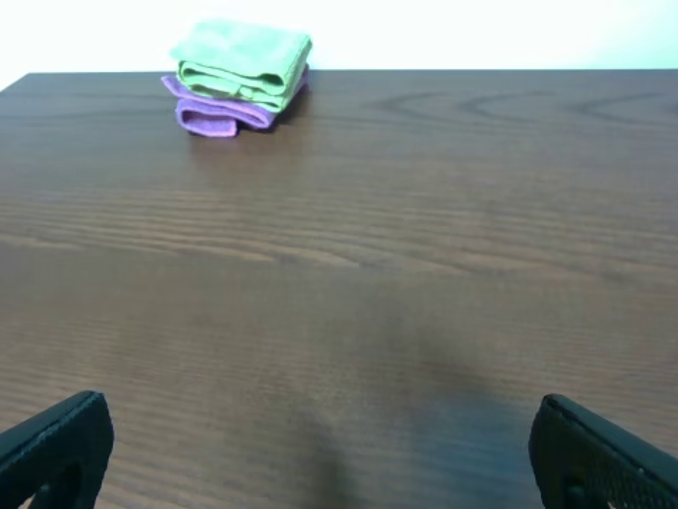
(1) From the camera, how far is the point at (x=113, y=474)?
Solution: ~22.5 centimeters
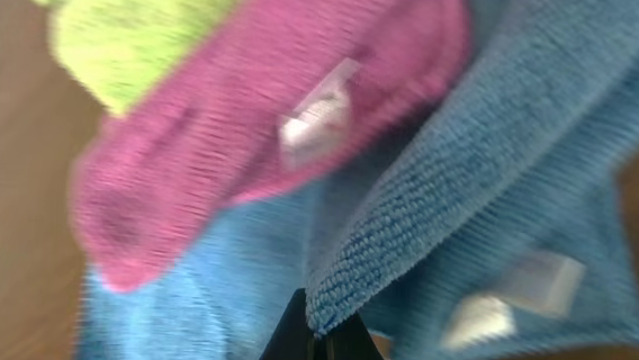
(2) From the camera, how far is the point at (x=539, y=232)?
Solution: ~9.8 centimeters
